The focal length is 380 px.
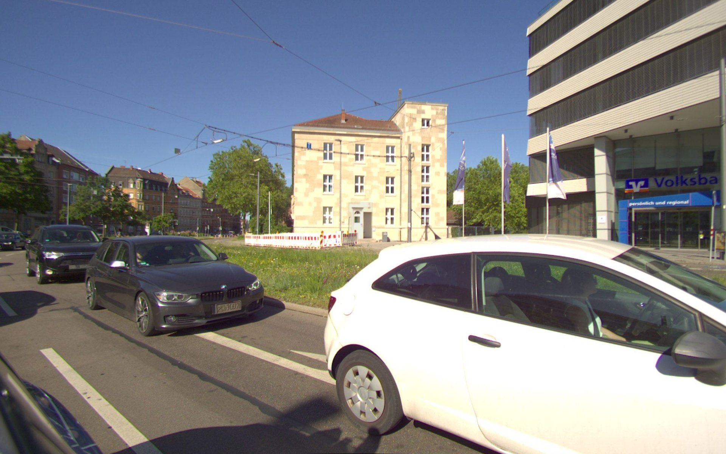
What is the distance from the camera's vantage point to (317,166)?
42.0 m

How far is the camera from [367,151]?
43.0 metres

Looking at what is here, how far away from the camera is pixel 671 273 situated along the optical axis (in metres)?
1.76

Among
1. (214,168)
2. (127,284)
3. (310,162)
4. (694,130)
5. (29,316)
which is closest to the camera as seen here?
(127,284)

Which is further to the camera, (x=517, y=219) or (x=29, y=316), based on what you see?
(x=517, y=219)

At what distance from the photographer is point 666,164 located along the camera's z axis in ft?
89.9

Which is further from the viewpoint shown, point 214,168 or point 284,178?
point 284,178

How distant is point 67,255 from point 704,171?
130ft

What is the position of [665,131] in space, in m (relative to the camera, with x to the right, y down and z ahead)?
(21.87, -6.53, 26.79)

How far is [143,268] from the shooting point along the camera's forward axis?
6.87 metres

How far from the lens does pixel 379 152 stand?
1706 inches

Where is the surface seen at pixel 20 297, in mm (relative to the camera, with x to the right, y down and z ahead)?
(-7872, 1629, 8814)

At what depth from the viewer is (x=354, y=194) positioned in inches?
1680

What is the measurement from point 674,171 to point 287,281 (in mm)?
30473

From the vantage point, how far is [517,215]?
64332mm

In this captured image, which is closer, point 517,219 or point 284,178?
point 517,219

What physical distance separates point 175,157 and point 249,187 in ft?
148

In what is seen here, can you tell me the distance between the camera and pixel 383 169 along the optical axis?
43.3 metres

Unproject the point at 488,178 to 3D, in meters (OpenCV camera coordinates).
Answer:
(23.98, -8.44, 68.98)

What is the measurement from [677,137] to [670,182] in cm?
317

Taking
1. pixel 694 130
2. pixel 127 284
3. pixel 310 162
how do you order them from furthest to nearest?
pixel 310 162 → pixel 694 130 → pixel 127 284

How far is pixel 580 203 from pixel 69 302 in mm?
35329

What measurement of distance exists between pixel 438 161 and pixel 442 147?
1.62 meters
